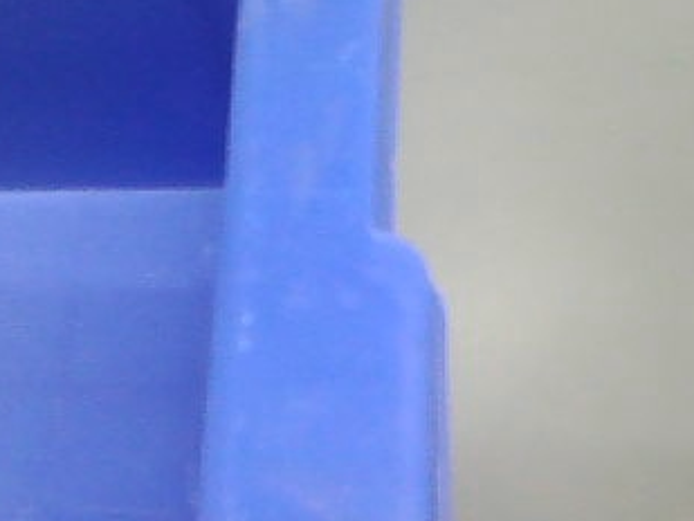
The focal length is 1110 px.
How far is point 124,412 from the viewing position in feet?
0.949

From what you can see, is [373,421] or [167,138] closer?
[373,421]

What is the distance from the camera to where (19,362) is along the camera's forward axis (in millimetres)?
295

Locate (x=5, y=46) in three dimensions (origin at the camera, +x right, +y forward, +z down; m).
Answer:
(-0.081, 0.262, -0.051)

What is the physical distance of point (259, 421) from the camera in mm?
107

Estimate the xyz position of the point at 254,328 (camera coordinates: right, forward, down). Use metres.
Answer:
(-0.009, 0.111, 0.007)

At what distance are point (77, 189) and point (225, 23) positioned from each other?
0.084 meters

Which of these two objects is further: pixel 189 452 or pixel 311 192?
pixel 189 452

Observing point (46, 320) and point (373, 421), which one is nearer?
point (373, 421)

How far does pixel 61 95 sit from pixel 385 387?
0.194 meters

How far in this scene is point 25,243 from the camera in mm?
314

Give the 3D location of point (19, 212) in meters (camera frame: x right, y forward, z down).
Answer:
(-0.095, 0.319, -0.014)

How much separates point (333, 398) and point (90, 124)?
202mm

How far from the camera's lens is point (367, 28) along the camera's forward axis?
0.126 metres

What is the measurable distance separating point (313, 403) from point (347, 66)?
0.127 ft

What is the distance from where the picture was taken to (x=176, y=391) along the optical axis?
0.291 m

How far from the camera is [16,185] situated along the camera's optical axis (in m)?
0.319

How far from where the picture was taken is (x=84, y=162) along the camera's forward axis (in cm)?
30.8

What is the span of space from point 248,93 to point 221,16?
0.142 metres

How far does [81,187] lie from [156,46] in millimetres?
68

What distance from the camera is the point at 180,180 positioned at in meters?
0.316
